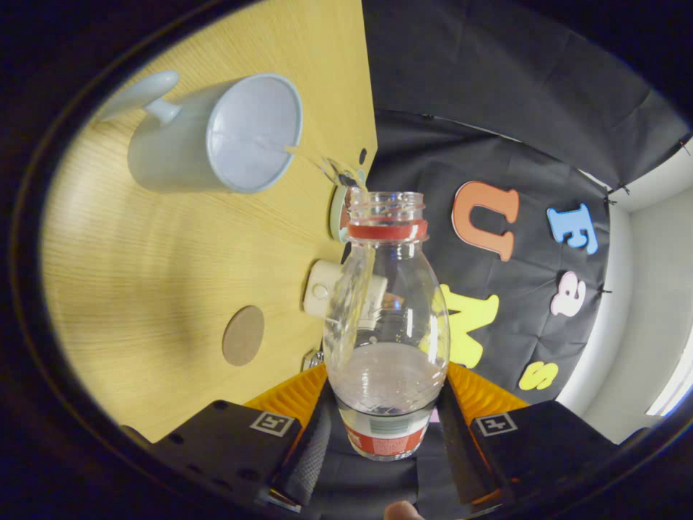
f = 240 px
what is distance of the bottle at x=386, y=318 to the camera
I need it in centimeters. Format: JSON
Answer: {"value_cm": 8.8}
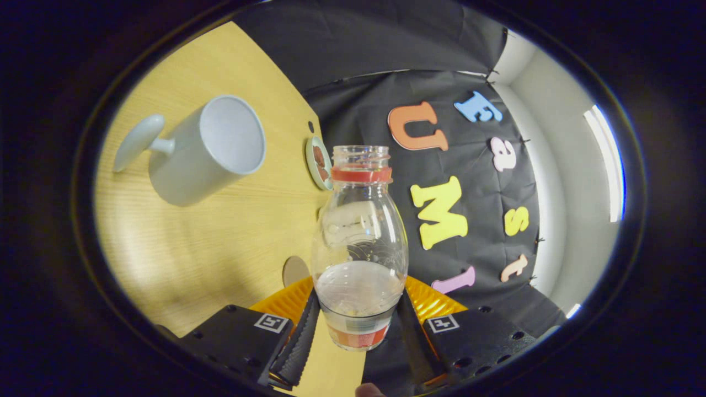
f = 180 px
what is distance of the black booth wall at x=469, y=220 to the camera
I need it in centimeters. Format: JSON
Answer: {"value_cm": 82.0}
